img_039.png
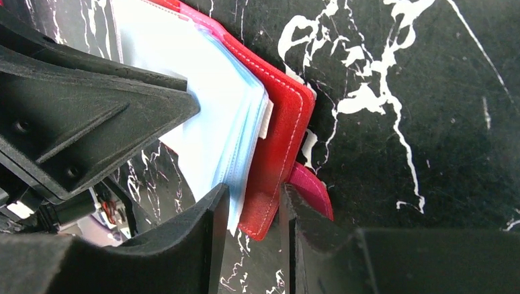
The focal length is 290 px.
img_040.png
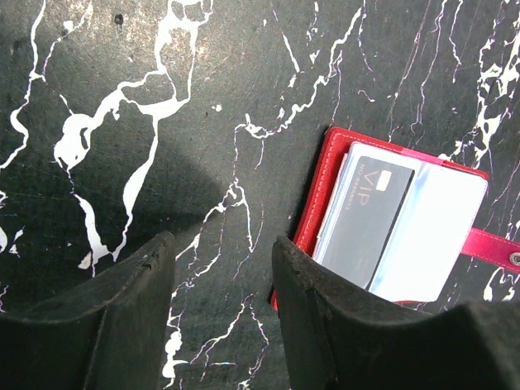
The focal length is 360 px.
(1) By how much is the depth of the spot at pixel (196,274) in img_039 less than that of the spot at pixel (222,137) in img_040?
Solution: 68 mm
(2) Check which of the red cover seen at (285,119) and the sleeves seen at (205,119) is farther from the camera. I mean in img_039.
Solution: the sleeves
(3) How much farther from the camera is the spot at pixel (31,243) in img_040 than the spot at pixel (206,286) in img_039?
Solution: 28 mm
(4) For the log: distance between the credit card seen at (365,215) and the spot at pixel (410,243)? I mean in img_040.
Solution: 54 mm
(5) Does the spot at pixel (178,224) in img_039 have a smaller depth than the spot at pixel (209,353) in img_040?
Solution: yes
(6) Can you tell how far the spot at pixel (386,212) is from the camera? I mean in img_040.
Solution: 213 mm
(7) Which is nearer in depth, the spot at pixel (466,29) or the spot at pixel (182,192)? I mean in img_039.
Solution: the spot at pixel (466,29)
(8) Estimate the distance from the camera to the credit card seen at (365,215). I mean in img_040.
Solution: 203 mm
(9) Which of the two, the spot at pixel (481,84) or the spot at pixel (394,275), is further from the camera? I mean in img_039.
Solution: the spot at pixel (481,84)
